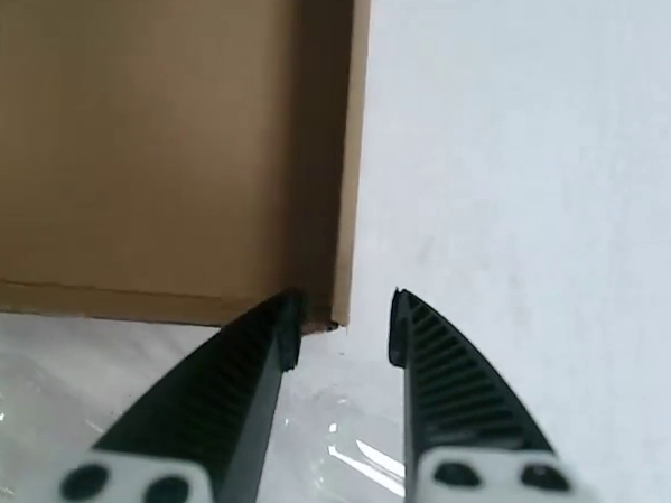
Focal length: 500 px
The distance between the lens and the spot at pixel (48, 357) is 21 centimeters.
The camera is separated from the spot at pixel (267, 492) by 20 centimeters.
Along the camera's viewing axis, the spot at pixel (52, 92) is 21 centimeters out.
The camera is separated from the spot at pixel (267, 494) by 20 centimeters.
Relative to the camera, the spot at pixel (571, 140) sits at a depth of 21 centimeters.
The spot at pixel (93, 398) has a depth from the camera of 20 centimeters.
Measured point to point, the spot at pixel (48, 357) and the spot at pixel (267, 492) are 10 centimeters apart.
